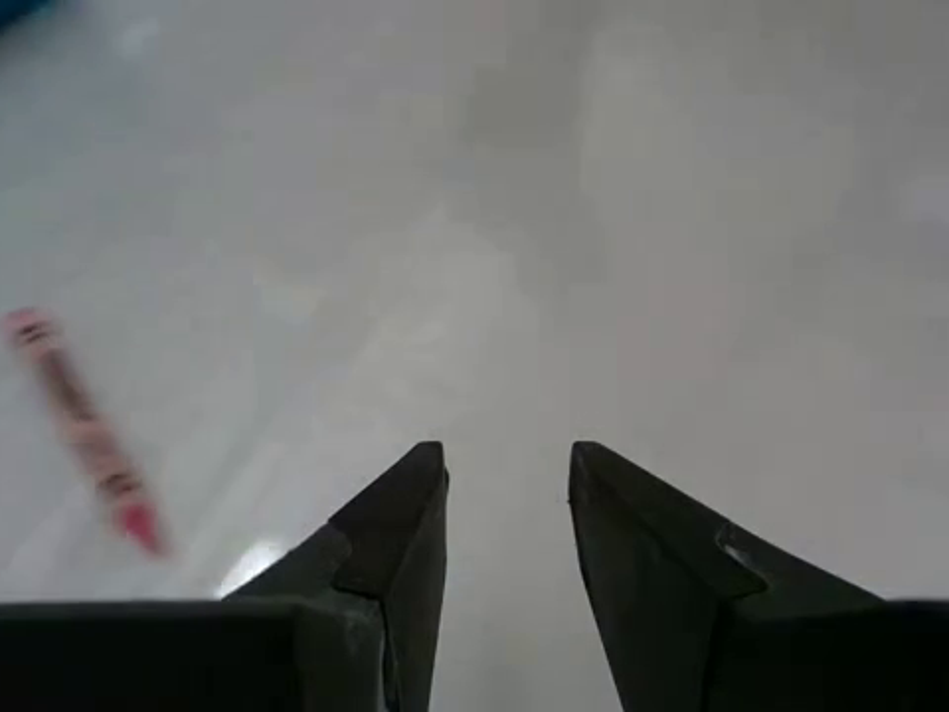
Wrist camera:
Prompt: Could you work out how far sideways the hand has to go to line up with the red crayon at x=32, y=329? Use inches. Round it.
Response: left by 6 inches

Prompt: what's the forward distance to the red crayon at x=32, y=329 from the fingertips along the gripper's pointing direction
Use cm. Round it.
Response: approximately 9 centimeters

